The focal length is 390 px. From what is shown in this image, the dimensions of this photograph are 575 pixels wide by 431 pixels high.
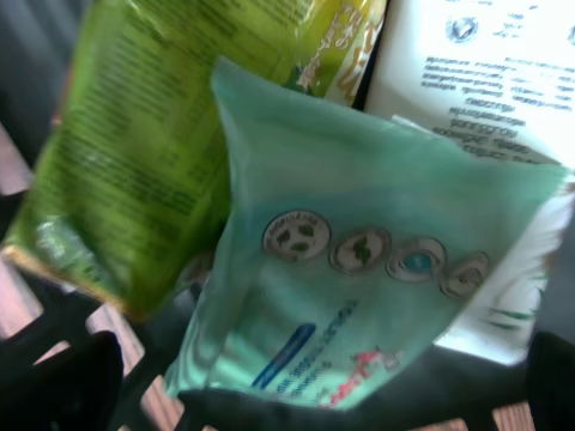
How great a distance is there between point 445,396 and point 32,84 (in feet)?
0.616

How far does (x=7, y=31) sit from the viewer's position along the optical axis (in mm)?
134

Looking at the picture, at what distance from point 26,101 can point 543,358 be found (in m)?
0.168

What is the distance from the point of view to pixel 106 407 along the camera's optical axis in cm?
9.3

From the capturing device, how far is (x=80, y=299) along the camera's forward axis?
0.439 feet

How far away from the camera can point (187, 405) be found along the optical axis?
158 mm

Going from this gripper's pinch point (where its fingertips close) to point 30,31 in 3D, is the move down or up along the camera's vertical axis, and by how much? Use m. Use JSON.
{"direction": "up", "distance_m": 0.095}

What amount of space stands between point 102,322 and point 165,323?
0.025 metres

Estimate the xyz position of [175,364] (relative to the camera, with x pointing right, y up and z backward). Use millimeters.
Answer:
(-42, -56, -149)

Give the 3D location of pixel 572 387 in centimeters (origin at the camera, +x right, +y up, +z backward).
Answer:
(5.2, -3.2, -6.7)

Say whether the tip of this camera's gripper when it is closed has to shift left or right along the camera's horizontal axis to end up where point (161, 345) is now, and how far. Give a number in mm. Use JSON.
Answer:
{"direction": "left", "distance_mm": 56}

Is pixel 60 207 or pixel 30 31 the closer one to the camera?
pixel 60 207

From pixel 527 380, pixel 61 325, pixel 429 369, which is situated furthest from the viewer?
pixel 429 369

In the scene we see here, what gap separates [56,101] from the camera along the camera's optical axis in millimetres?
141

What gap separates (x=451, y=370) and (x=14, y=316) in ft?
0.482

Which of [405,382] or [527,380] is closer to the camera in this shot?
[527,380]

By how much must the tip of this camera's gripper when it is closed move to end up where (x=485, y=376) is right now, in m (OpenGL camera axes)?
(0.070, -0.028, -0.048)

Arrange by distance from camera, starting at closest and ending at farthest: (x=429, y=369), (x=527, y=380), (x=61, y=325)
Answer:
(x=527, y=380) < (x=61, y=325) < (x=429, y=369)

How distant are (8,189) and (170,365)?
8.3cm

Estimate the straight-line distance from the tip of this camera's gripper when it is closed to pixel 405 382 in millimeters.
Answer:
76

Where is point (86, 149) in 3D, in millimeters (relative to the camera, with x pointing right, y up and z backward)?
(-47, 16, -96)

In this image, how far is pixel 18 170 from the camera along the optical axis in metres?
0.130

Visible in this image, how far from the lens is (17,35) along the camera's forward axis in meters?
0.135

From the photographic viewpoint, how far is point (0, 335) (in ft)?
0.359

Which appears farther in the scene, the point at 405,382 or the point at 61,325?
the point at 405,382

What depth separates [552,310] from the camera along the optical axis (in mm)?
139
